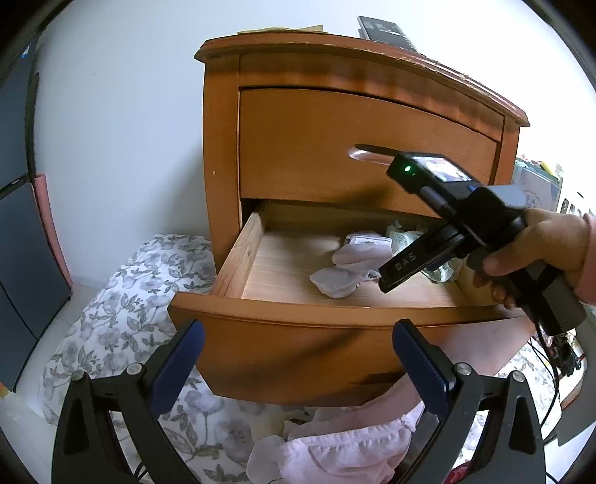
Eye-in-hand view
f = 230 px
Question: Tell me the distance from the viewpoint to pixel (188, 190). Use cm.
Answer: Around 67.9 cm.

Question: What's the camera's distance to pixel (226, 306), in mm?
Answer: Depth: 140 mm.

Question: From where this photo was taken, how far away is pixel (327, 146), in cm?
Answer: 25.9 cm or so.

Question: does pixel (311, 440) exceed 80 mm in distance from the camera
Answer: Yes.

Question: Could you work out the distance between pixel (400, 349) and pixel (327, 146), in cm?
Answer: roughly 24.3 cm

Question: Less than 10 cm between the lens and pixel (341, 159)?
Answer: No.

